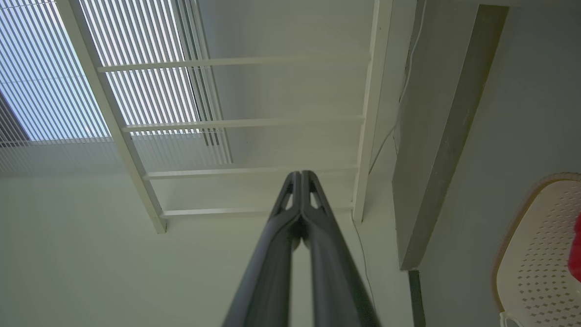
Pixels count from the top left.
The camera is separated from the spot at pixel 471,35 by 527 mm.
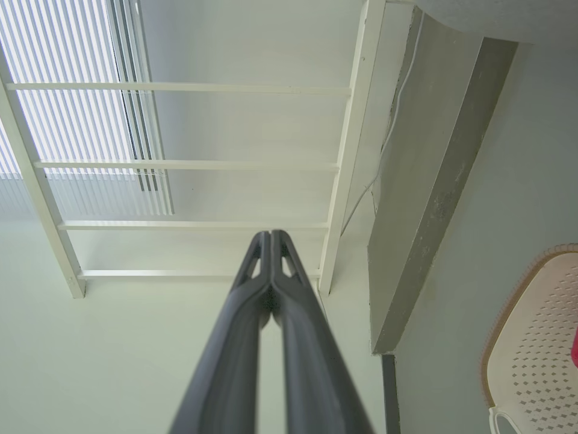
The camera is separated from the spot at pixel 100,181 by 974 mm.
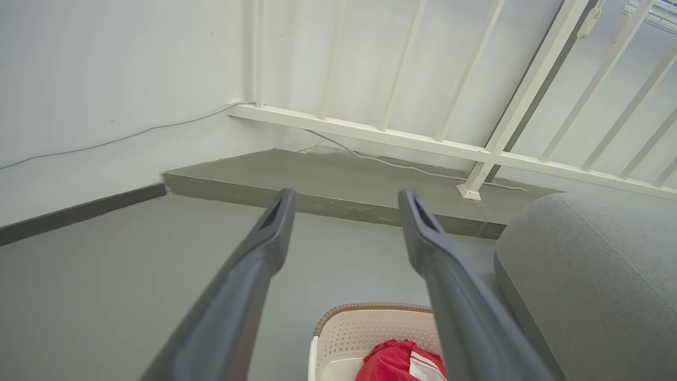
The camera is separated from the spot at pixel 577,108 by 797 mm.
